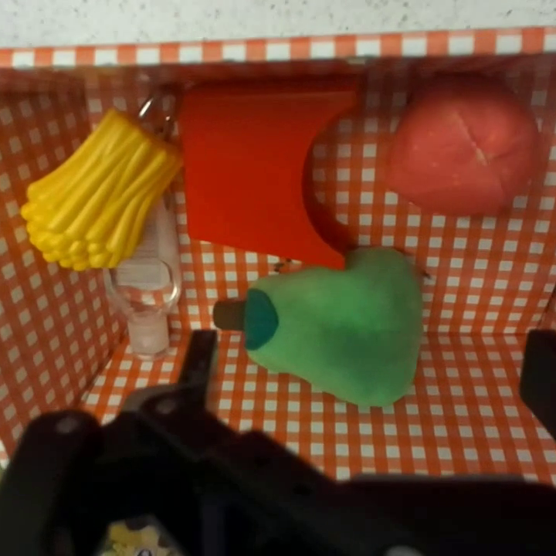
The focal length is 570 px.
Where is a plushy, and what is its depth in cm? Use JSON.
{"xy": [335, 325], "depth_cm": 22.7}
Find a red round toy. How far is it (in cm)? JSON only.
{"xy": [466, 146], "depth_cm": 18.7}
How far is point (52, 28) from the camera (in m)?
0.23
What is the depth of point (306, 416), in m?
0.26
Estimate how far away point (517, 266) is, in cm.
26.0
